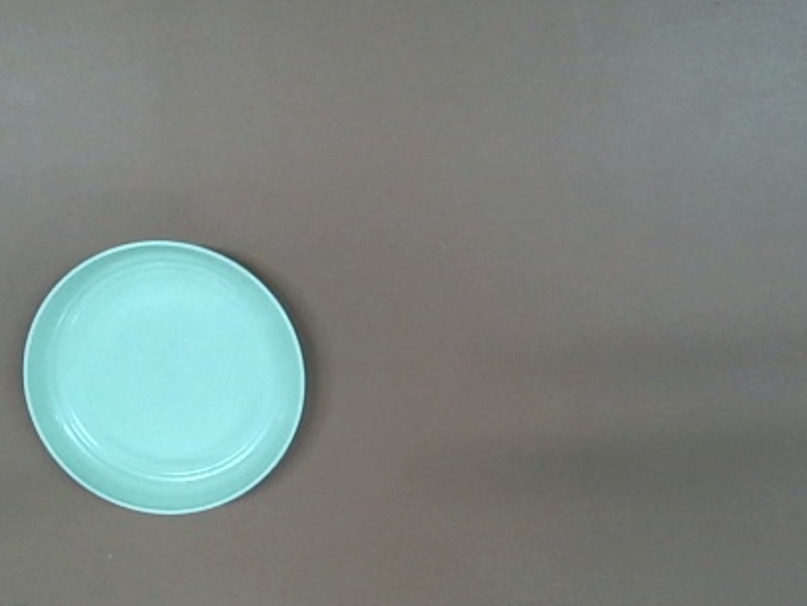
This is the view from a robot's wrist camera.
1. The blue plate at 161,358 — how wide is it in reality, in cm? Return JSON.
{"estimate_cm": 19.7}
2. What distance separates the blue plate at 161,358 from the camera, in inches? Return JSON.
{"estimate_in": 21.9}
